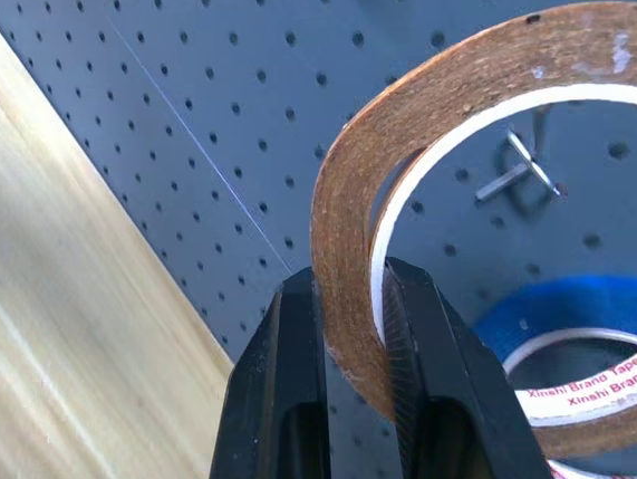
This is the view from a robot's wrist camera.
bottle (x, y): no bottle visible
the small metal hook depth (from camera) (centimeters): 16.5
